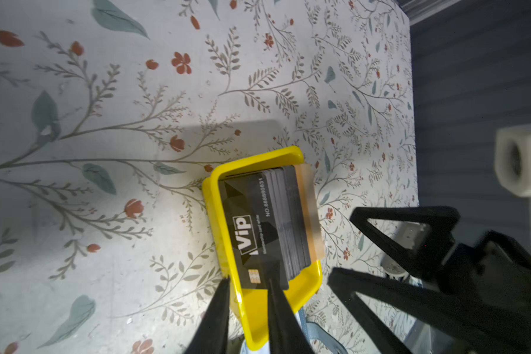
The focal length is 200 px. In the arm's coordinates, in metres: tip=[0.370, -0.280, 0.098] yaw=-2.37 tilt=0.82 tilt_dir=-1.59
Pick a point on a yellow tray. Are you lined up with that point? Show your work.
Yellow tray: pixel (254, 325)
Where the gripper would land, going straight down: (187, 252)
Offset right in the image ~ 0.036 m
Offset up in the image ~ -0.048 m
Image right, in the arm's axes = (cos(yaw), sin(yaw)) = (cos(-2.37), sin(-2.37)) = (-0.717, -0.697)
Image up, in the arm's axes = (-sin(yaw), cos(yaw)) = (0.697, -0.717)
Move = offset right * image right + offset up * image up = 0.036 * (-0.717, -0.697) + (-0.048) * (0.697, -0.717) = (-0.059, 0.009) m
Goal = tip + move = (0.370, -0.280) + (-0.059, 0.009) = (0.311, -0.271) m
Length of the move = sqrt((-0.059)**2 + 0.009**2) = 0.060 m
Lined up (within 0.02 m)? 0.060 >= 0.02, so no
